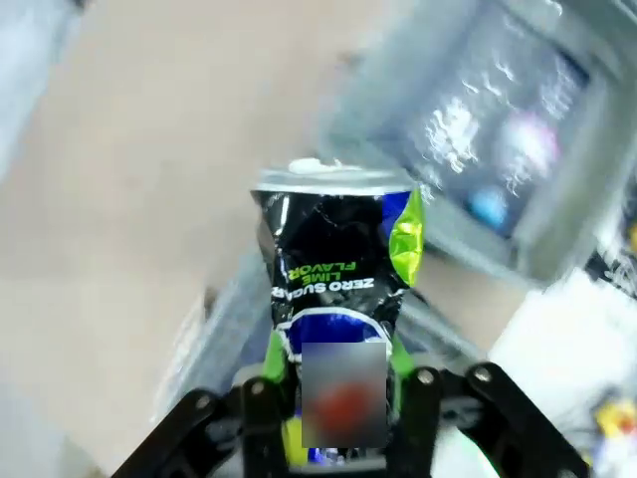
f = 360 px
In terms of depth, which comes first from the camera: point x=472, y=129 or the crushed black can located at x=338, y=300?
crushed black can located at x=338, y=300
What distance is point x=492, y=150 from the camera at (cm)? Digits only.
30.9
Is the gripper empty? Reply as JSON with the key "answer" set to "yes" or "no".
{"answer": "no"}
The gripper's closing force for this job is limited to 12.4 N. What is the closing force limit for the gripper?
The closing force limit is 12.4 N.
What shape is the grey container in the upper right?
It is a rectangular, open-topped box.
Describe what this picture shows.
A black robotic gripper holds a crumpled, dark drink can upside down above a pale surface, with grey bins and blurry clutter around it.
